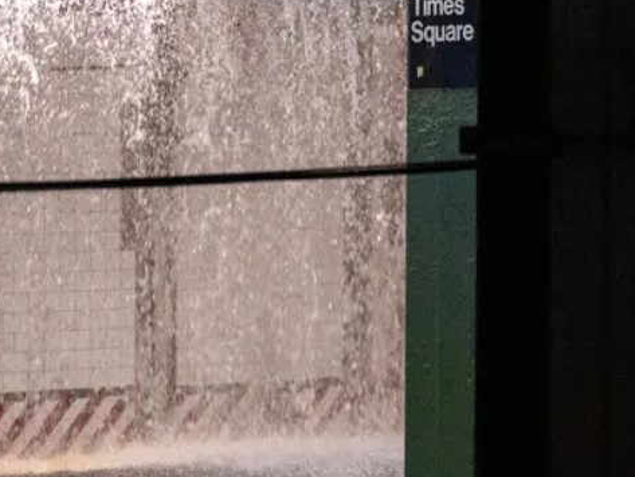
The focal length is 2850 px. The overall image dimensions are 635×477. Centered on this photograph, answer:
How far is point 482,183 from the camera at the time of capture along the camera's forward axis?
4.96 meters

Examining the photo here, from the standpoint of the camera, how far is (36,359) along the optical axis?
1653 centimetres

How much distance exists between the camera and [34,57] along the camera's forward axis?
16.6 metres

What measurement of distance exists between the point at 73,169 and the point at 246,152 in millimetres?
1448

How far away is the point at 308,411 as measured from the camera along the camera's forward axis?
59.1ft

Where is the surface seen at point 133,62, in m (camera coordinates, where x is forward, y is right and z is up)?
(17.05, -1.10, 1.05)

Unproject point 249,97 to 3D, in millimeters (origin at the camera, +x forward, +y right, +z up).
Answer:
(17728, -426, 875)

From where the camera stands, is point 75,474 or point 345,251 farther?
point 345,251

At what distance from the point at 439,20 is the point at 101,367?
23.3 ft

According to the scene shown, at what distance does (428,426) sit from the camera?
33.7 feet

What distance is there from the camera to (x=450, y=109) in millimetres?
10135

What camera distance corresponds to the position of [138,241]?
56.0ft

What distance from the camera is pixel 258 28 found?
58.1 feet

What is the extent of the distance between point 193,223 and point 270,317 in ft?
2.72

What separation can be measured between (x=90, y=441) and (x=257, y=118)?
252 centimetres

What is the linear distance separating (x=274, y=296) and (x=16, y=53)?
8.09 ft

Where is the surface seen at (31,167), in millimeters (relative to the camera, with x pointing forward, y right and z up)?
(16583, -1667, 416)

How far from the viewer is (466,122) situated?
10.3m

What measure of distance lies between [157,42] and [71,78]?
0.65m
